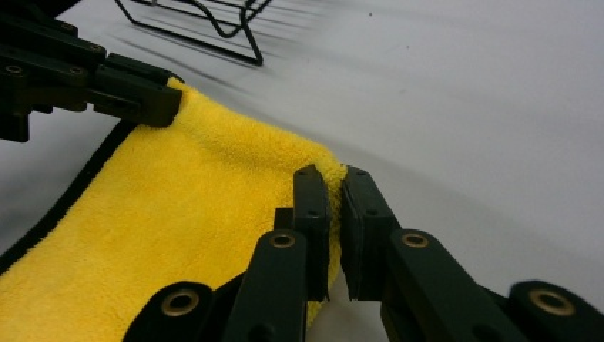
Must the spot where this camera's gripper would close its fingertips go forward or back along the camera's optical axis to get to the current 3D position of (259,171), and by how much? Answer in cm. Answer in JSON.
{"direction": "forward", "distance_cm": 2.1}

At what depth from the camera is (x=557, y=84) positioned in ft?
0.52

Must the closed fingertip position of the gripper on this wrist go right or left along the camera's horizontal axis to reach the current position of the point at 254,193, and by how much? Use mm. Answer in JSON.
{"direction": "left", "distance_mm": 29}

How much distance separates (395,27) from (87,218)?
0.23 meters

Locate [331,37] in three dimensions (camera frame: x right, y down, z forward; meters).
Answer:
(0.022, -0.099, 0.229)

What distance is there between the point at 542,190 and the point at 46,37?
246 millimetres

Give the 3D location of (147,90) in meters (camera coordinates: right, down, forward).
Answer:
(-0.081, -0.042, 0.162)

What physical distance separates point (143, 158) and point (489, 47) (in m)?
0.21

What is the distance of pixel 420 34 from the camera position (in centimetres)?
20.6

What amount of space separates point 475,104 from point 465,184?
5.1 cm

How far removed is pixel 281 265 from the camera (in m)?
0.06

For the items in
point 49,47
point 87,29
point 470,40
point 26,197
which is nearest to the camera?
point 49,47

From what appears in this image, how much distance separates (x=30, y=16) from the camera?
0.537 ft

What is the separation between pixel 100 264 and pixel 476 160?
0.606 feet

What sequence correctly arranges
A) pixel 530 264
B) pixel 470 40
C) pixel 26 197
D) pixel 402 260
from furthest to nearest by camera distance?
pixel 26 197
pixel 470 40
pixel 530 264
pixel 402 260

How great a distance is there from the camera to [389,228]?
0.07m

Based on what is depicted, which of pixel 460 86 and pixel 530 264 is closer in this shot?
pixel 530 264

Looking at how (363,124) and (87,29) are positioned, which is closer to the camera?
(363,124)

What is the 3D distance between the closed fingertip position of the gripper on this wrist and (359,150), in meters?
0.06

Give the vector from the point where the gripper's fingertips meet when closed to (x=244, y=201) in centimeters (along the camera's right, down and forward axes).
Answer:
(-3.4, 0.7, 2.3)

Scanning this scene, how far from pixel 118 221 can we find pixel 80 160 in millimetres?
93

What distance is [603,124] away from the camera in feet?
0.46

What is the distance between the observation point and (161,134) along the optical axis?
0.18 m

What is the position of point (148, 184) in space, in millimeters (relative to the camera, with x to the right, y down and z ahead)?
(-83, 7, 168)

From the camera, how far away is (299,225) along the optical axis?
76 mm

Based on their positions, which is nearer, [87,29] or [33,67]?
[33,67]

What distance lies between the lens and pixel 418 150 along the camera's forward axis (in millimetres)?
157
